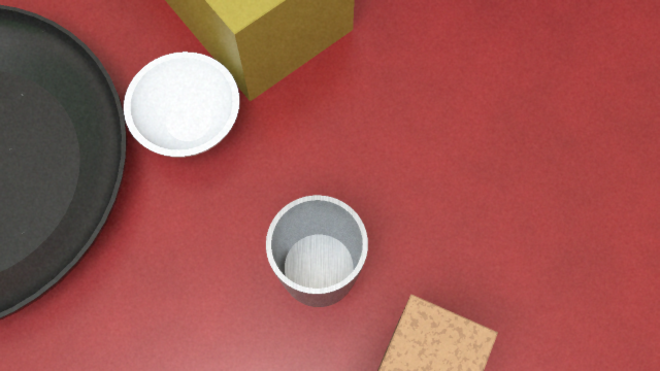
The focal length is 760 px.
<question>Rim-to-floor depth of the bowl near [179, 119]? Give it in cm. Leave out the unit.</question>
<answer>2.9</answer>
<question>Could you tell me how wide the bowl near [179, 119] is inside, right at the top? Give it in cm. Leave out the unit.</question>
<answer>7.3</answer>
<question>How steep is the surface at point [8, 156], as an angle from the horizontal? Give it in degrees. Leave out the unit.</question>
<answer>0</answer>
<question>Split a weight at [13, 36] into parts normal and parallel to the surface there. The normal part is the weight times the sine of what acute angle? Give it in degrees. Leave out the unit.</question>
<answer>60</answer>
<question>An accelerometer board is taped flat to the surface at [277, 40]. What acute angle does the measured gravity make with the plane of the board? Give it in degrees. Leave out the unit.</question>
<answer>0</answer>
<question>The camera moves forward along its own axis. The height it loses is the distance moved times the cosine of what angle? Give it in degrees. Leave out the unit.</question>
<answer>20</answer>
